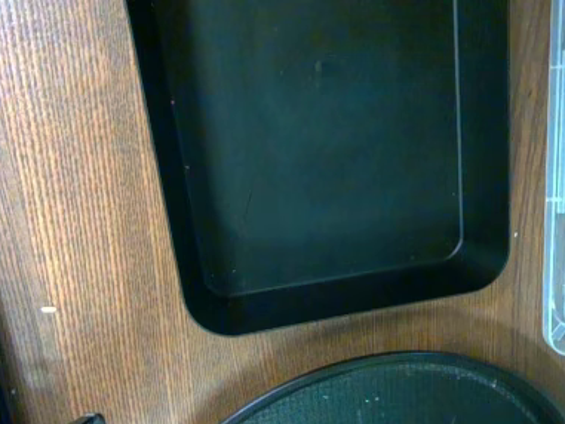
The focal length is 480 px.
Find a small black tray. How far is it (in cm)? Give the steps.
Location: (326, 103)
Edges: (159, 167), (507, 167)
Apparent size = 507 - 159 = 348 px
Physical size ≈ 20.1 cm
Distance from the camera = focal length * physical size / apparent size = 480 * 20.1 / 348 = 27.7 cm
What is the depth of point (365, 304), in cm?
29.3
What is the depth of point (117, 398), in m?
0.291
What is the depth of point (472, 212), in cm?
31.4
